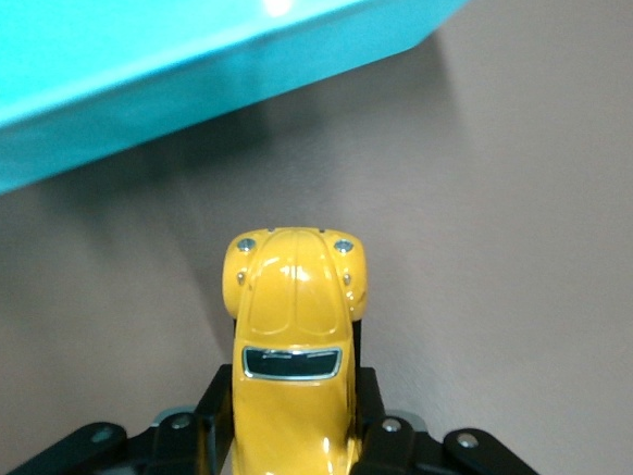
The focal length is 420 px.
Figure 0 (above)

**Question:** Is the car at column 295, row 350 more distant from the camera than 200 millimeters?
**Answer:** no

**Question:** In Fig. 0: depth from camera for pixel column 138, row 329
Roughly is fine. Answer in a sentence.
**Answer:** Pixel column 138, row 329 has a depth from the camera of 209 millimeters.

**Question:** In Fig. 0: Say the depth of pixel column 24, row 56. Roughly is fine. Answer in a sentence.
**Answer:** Looking through the camera, pixel column 24, row 56 is about 194 millimeters away.

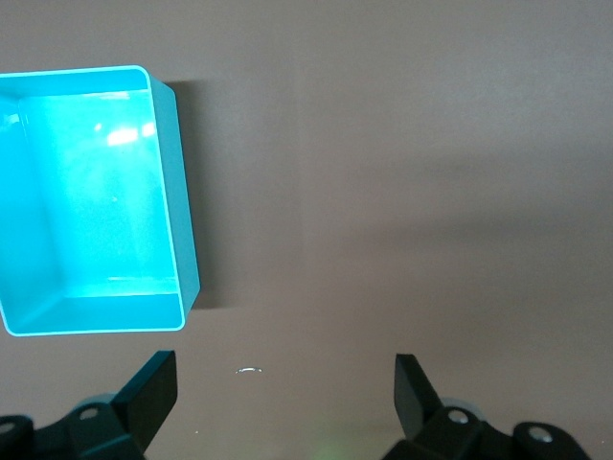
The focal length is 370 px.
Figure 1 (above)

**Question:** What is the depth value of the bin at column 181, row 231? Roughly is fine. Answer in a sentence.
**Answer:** From the viewpoint of this photo, the bin at column 181, row 231 is 506 millimeters away.

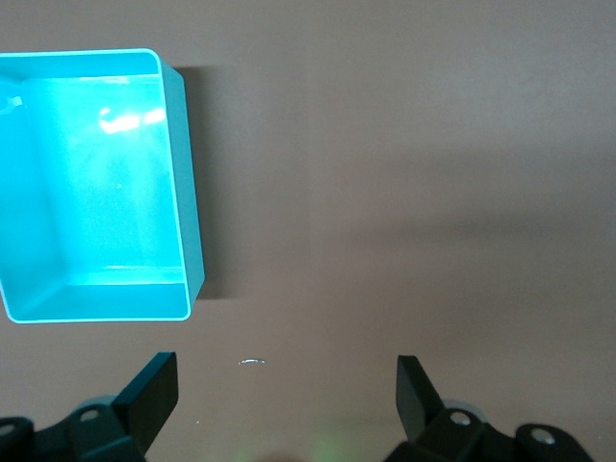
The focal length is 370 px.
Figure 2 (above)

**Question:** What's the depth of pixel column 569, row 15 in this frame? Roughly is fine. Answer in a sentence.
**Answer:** Pixel column 569, row 15 lies at roughly 470 millimeters from the camera.

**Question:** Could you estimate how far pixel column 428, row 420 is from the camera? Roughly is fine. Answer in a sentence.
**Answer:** From where the picture was taken, pixel column 428, row 420 is about 113 millimeters away.

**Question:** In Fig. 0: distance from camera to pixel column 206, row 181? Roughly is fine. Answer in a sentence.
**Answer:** Pixel column 206, row 181 lies at roughly 202 millimeters from the camera.

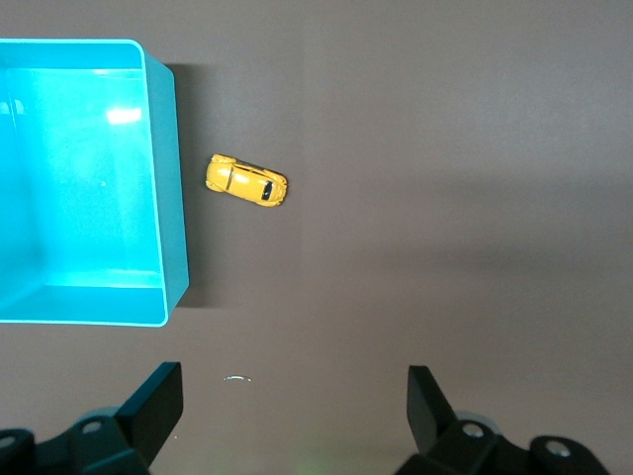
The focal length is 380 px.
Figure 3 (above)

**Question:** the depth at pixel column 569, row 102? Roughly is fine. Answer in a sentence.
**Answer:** The estimated depth of pixel column 569, row 102 from the camera is 482 millimeters.

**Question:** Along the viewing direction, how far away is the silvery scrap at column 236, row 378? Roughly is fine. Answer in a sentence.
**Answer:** Relative to the camera, the silvery scrap at column 236, row 378 sits at a depth of 595 millimeters.

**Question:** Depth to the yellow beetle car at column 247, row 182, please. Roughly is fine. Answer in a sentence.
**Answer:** Measured from the camera, the yellow beetle car at column 247, row 182 is 487 millimeters away.

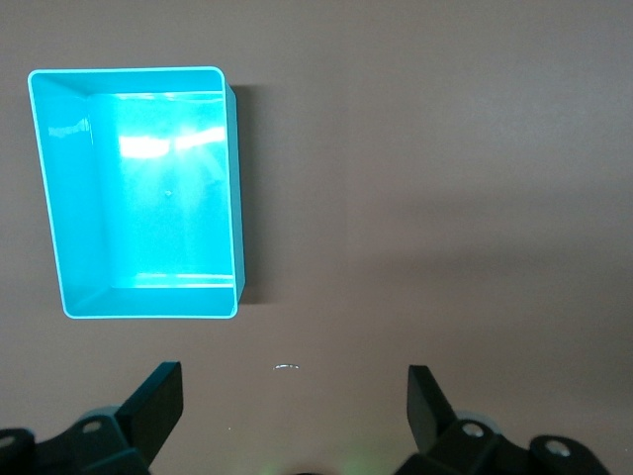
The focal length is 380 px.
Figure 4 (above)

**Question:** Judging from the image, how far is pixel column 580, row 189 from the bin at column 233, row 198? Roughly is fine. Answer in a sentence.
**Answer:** Going straight from pixel column 580, row 189 to the bin at column 233, row 198 covers 519 millimeters.

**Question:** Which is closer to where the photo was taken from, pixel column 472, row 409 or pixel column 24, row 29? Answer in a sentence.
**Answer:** Between pixel column 472, row 409 and pixel column 24, row 29, the one that comes first in depth is pixel column 24, row 29.

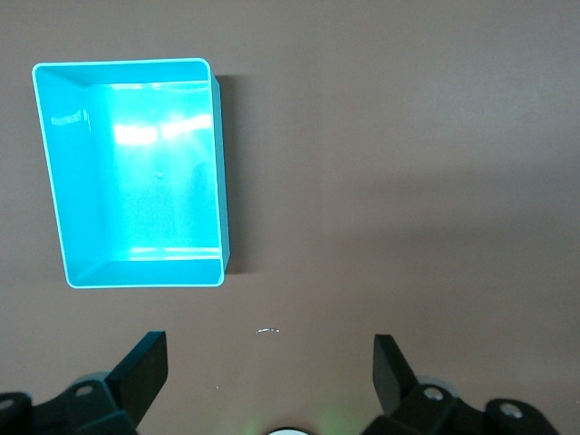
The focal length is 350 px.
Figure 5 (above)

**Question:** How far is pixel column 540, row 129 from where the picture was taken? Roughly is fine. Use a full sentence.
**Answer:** The distance from the camera to pixel column 540, row 129 comes out to 570 millimeters.

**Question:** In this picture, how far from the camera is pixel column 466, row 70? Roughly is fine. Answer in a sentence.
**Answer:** The camera is separated from pixel column 466, row 70 by 553 millimeters.

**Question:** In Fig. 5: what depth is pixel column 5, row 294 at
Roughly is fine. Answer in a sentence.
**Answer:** Pixel column 5, row 294 has a depth from the camera of 638 millimeters.

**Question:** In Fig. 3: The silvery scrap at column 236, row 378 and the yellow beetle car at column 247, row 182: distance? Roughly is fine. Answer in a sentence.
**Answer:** From the silvery scrap at column 236, row 378 to the yellow beetle car at column 247, row 182 it is 310 millimeters.

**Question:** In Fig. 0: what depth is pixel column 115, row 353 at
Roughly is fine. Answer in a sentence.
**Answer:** The camera sees pixel column 115, row 353 at a depth of 210 millimeters.

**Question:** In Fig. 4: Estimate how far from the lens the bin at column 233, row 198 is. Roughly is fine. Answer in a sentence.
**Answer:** The bin at column 233, row 198 has a depth from the camera of 518 millimeters.

